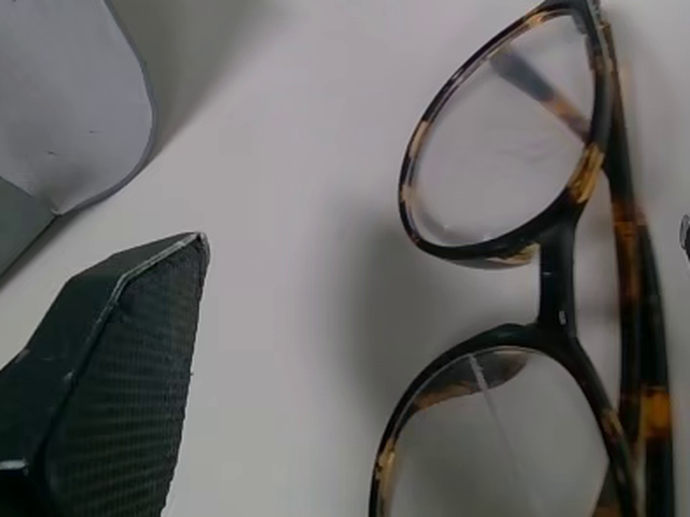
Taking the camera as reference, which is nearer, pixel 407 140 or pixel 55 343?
pixel 55 343

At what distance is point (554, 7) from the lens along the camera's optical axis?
0.15m

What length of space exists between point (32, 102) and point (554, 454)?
0.570ft

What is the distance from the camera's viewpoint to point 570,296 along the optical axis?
12.7cm

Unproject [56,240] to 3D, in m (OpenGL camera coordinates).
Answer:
(-0.074, 0.005, -0.182)

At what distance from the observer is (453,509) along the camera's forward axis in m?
0.12

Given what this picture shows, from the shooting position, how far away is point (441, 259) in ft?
0.46

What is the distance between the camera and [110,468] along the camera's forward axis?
68 millimetres

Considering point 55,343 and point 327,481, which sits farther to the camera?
point 327,481

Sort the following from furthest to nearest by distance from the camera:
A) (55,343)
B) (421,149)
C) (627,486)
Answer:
(421,149), (627,486), (55,343)

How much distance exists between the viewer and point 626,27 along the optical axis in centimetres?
14.5

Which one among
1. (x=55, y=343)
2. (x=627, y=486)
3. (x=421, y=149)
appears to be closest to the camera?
(x=55, y=343)

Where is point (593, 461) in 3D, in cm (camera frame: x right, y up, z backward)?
(4.1, -3.4, -11.5)

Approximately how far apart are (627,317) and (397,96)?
7.2cm

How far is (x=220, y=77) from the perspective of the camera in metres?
0.18

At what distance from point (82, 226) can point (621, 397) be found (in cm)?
13.4

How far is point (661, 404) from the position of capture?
114mm

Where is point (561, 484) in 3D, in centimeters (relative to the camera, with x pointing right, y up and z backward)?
(3.6, -3.7, -11.6)

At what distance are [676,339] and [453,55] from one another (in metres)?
0.08

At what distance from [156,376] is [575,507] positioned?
7.3 cm

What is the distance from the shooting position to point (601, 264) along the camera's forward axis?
128 mm

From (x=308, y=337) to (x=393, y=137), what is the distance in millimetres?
49
